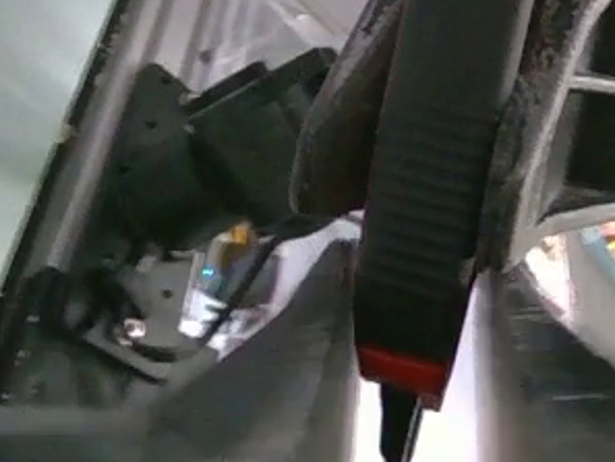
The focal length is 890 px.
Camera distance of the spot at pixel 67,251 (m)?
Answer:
around 0.485m
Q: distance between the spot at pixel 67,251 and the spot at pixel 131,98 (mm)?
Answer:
around 120mm
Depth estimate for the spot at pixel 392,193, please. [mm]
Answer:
around 114mm
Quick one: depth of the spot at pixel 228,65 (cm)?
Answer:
around 65.9cm
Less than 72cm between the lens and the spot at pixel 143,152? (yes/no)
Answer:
yes
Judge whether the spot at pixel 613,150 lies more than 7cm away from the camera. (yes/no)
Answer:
yes
